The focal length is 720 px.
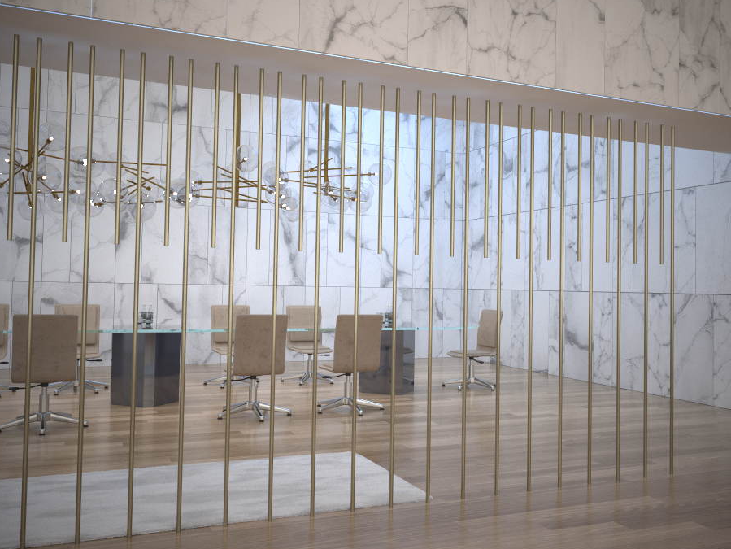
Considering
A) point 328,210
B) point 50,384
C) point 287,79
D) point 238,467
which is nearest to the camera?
point 287,79

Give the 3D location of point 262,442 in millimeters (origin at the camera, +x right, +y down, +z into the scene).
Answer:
(-830, 1355, 5850)

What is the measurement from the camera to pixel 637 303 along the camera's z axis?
9139mm

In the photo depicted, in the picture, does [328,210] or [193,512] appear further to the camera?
[328,210]

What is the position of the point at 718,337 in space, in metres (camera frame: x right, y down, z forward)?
(3.94, 0.70, 7.98)

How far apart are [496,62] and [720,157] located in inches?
196

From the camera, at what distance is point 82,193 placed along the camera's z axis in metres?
7.00

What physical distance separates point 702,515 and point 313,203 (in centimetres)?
890

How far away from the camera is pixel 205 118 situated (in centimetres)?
1148

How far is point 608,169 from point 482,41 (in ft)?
4.42

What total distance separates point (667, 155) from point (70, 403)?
24.3ft

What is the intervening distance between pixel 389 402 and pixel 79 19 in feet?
18.1

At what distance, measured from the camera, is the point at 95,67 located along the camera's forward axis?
4128 millimetres

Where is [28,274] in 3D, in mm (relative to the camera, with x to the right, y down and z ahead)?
(-4863, -2, 10498)

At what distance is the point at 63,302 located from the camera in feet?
35.0

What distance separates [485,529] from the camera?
383 centimetres

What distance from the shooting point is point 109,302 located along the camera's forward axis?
35.8 feet

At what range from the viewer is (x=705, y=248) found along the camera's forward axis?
816cm

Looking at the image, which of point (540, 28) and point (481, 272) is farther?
point (481, 272)

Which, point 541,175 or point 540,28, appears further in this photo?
point 541,175

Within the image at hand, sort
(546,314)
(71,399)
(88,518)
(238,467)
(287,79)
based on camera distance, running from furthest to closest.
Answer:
(546,314), (71,399), (238,467), (287,79), (88,518)

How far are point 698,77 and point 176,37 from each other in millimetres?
3418

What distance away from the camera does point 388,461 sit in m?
5.29
